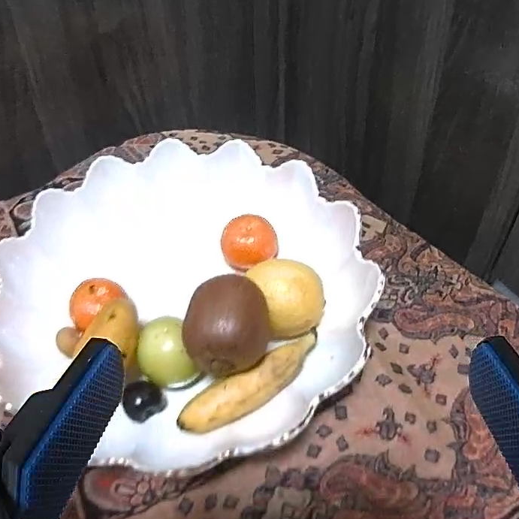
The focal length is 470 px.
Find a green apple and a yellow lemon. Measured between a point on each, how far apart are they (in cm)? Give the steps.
Green apple: pixel (166, 349), depth ≈ 27.8 cm
Yellow lemon: pixel (290, 295), depth ≈ 30.1 cm
Offset in the image plane ≈ 8.5 cm
Depth offset = 30.1 - 27.8 = 2.3 cm
Straight-line distance = √(offset in the image plane² + depth offset²) = √(8.5² + 2.3²) = 8.8 cm
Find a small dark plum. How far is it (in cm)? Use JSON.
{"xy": [143, 400], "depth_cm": 26.9}
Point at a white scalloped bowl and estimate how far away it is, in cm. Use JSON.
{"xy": [155, 205], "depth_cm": 39.7}
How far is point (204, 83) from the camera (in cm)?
58.0
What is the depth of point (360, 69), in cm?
49.1
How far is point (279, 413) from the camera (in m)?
0.266
